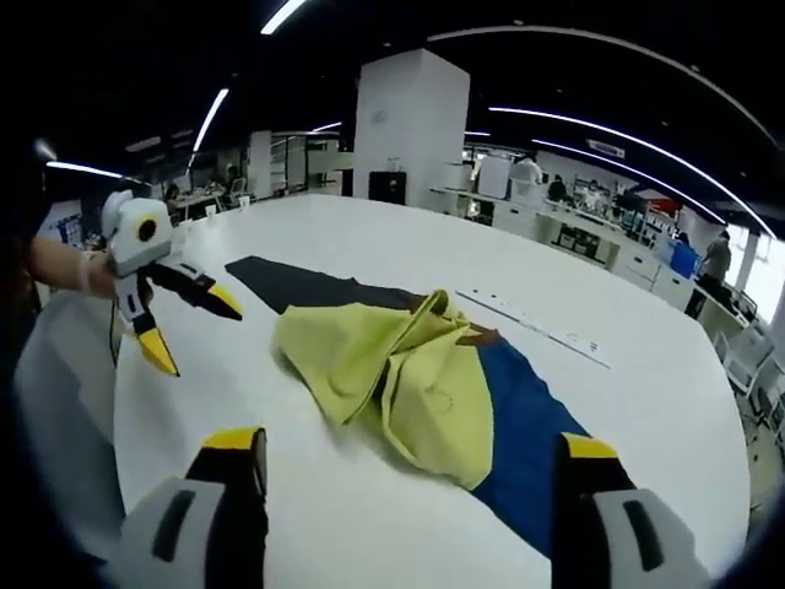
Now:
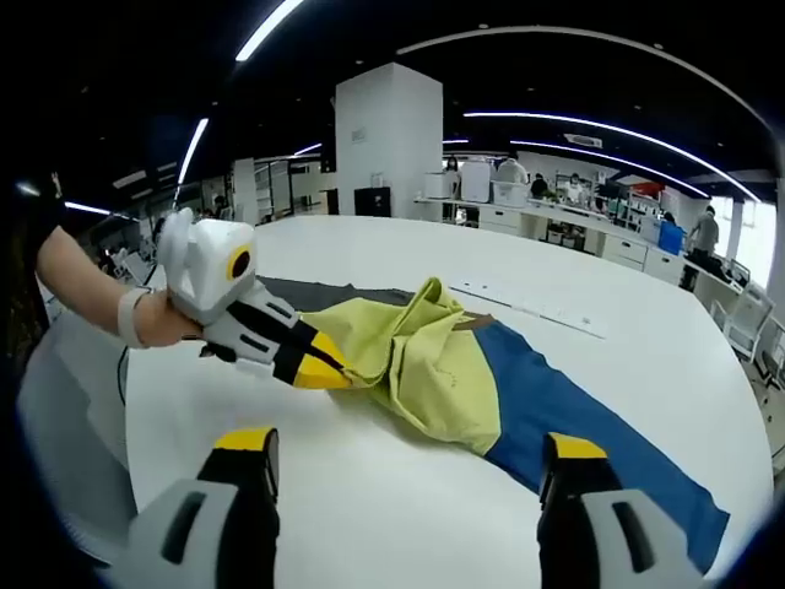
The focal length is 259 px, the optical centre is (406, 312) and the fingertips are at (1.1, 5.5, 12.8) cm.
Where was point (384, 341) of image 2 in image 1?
[381, 356]
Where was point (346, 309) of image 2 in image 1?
[344, 314]
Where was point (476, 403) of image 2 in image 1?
[470, 433]
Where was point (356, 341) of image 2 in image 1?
[351, 350]
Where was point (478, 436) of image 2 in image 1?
[468, 470]
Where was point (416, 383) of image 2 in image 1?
[409, 408]
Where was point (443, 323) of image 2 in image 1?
[446, 338]
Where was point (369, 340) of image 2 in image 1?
[365, 351]
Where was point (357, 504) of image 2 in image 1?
[340, 527]
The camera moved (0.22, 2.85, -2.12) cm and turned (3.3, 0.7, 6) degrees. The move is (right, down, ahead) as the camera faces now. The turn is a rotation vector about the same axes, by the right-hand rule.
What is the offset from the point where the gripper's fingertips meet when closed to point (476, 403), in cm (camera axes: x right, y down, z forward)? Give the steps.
In image 1: (470, 433)
Lens distortion: too large to triangulate
Depth ≈ 22.0 cm
Right of the camera ≈ 6.3 cm
Down from the camera ≈ 8.2 cm
Offset = (right, down, depth) - fingertips = (6.3, 8.2, 22.0) - (1.1, 5.5, 12.8) = (5.2, 2.7, 9.2) cm
Between the fingers? no
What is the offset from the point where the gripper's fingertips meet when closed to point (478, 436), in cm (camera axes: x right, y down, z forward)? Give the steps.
In image 1: (468, 470)
Lens distortion: too large to triangulate
Depth ≈ 18.1 cm
Right of the camera ≈ 5.6 cm
Down from the camera ≈ 9.7 cm
Offset = (right, down, depth) - fingertips = (5.6, 9.7, 18.1) - (1.1, 5.5, 12.8) = (4.5, 4.2, 5.3) cm
Between the fingers? no
